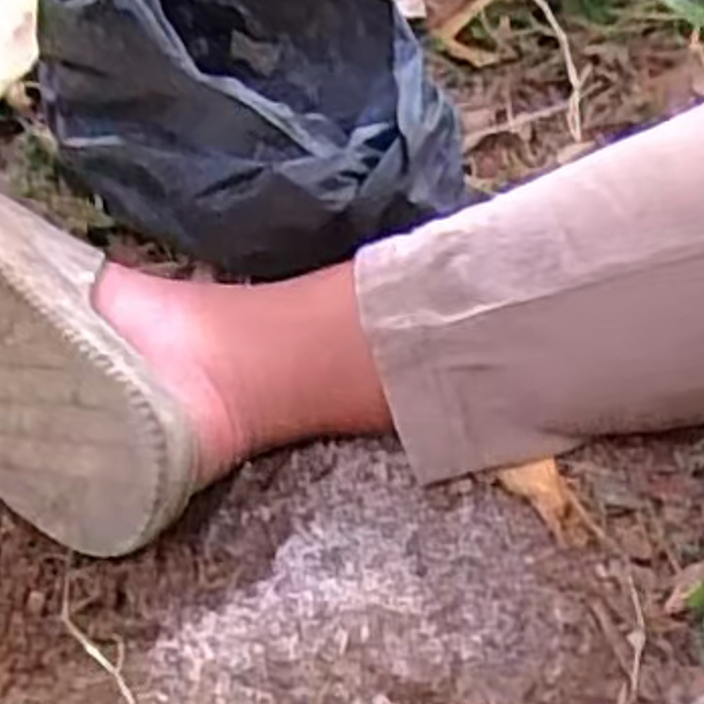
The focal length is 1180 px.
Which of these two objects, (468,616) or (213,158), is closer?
(468,616)

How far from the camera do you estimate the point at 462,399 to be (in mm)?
588

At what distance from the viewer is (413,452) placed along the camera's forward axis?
59.9cm

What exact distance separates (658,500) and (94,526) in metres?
0.28

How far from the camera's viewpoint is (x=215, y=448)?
1.951 ft

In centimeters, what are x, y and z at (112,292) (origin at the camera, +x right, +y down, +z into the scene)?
(-12.3, -3.0, 62.1)

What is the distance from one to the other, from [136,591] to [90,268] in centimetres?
17.1

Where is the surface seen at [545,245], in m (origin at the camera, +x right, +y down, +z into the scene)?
(0.095, -0.052, 0.580)

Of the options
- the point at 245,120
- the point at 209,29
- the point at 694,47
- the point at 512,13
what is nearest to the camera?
the point at 245,120

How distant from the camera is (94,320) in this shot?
0.58 meters

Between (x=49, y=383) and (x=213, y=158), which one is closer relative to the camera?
(x=49, y=383)

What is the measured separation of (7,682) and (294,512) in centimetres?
15.8

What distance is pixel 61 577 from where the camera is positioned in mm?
583

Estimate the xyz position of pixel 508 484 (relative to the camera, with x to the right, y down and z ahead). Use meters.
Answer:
(0.082, 0.069, 0.608)

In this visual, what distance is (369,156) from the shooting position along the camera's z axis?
65.4 cm

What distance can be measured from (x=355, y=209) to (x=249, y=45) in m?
0.19

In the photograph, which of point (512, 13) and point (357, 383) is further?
point (512, 13)

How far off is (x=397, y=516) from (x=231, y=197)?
0.658ft

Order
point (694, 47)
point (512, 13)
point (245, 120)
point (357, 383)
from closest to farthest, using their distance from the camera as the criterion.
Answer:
point (357, 383) < point (245, 120) < point (694, 47) < point (512, 13)

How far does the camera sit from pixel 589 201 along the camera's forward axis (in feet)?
1.91

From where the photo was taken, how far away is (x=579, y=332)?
57.3 cm

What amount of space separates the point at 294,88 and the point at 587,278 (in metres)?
0.30

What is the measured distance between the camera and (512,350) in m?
0.58
